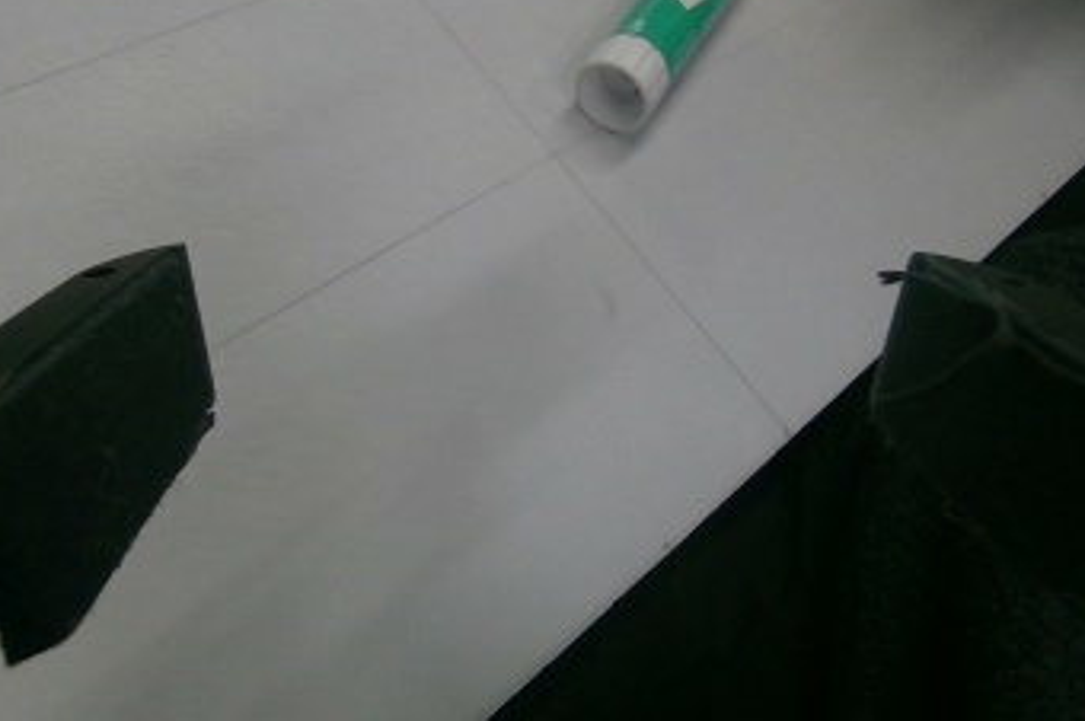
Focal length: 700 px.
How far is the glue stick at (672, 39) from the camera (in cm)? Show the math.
Actual size: about 2.4 cm
Edge pixels: (633, 11), (695, 55)
Apparent size = sqrt((695 - 633)^2 + (55 - 11)^2) = 76 px
Depth = focal length * actual size / apparent size = 700 * 2.4 / 76 = 22.1 cm
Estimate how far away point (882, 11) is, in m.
0.267
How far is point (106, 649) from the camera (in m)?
0.141
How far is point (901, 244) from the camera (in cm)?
22.6
